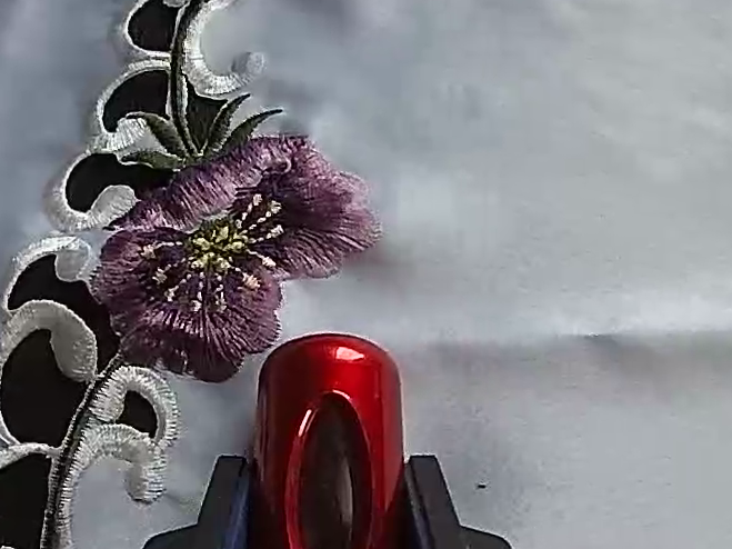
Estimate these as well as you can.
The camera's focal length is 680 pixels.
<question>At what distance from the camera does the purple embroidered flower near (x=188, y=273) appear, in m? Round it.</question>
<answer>0.14</answer>
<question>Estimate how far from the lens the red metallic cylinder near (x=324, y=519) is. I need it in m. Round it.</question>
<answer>0.10</answer>
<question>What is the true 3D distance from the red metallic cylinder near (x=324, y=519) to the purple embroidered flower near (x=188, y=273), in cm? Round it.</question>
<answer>6</answer>
